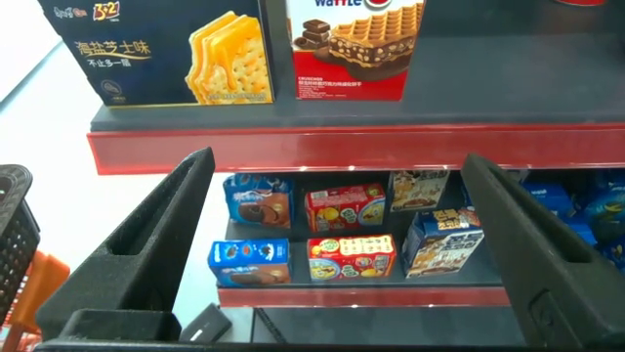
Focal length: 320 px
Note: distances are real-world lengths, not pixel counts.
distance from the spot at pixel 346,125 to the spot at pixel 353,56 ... 5.6 centimetres.
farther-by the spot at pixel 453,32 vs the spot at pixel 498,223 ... 25.5 centimetres.
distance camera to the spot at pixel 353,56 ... 25.7 centimetres.
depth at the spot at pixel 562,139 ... 27.1 centimetres.
